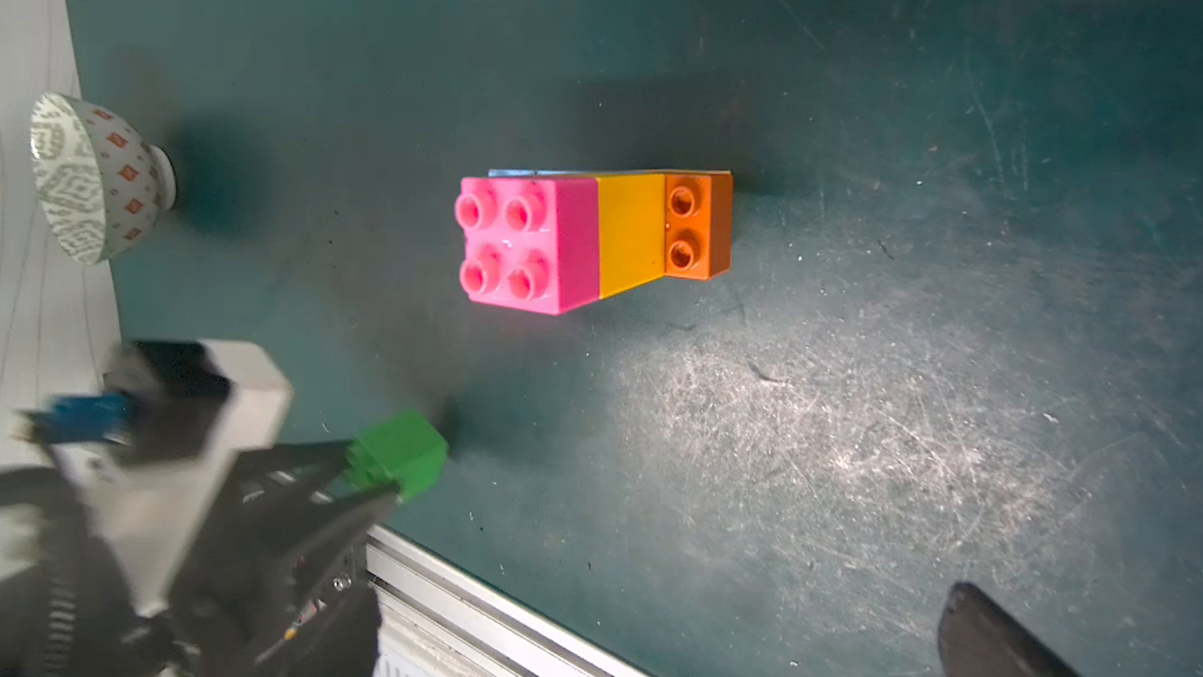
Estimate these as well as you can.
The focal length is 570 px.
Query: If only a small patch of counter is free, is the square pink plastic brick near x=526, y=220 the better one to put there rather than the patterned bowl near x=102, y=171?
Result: yes
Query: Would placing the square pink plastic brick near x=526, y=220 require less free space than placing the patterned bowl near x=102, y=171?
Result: yes
